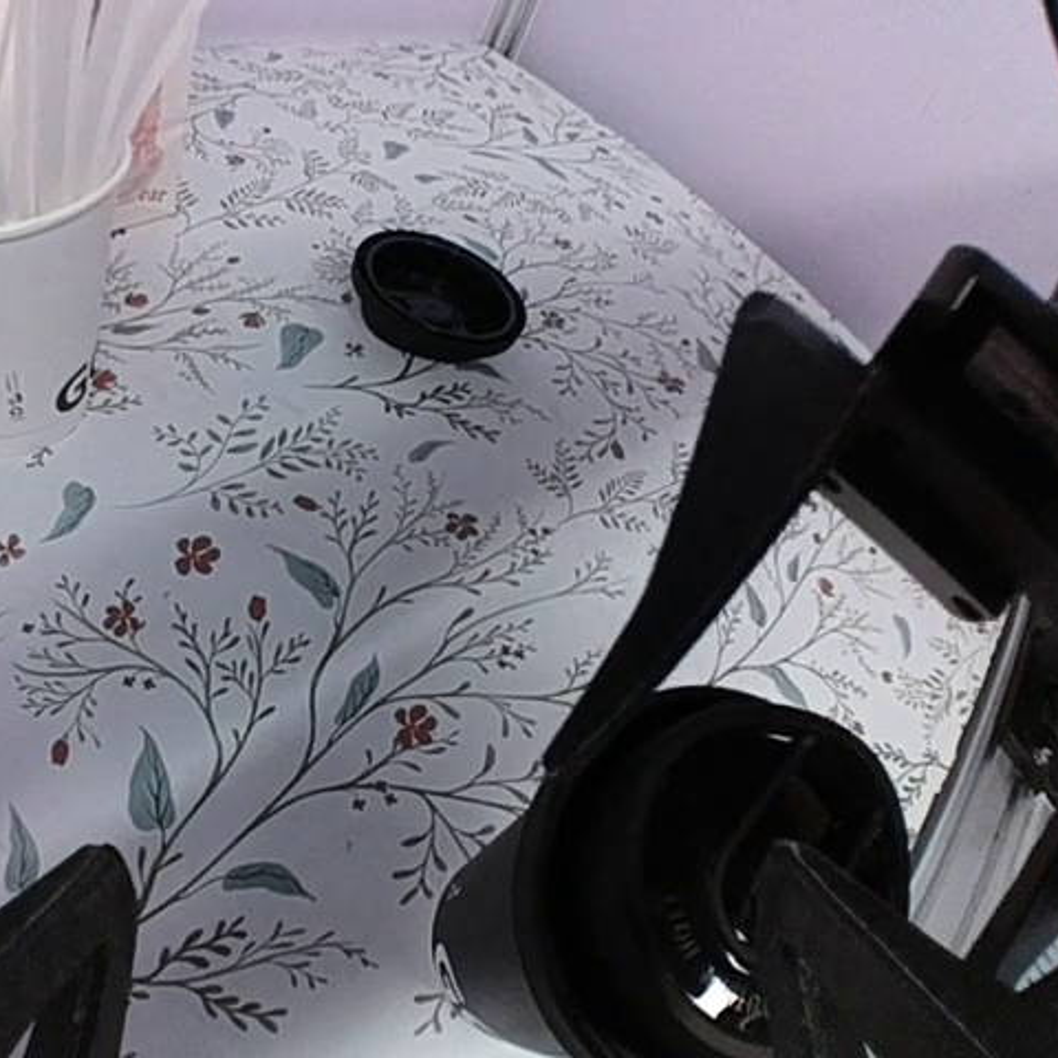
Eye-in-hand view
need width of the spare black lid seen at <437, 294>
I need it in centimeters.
Around 8.7cm
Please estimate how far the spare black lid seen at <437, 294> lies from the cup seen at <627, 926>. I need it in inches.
Around 12.8in
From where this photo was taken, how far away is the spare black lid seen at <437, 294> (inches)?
Around 14.8in
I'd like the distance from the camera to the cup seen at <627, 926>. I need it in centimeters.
Around 10.8cm
